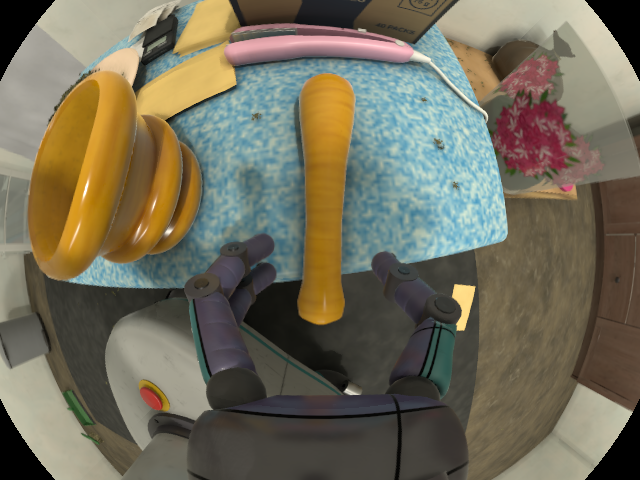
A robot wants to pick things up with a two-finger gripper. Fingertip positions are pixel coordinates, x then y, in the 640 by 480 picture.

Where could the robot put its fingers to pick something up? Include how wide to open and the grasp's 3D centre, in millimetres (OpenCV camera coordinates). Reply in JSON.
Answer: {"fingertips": [[288, 196], [359, 197]], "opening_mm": 45, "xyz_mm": [3, -27, 131]}

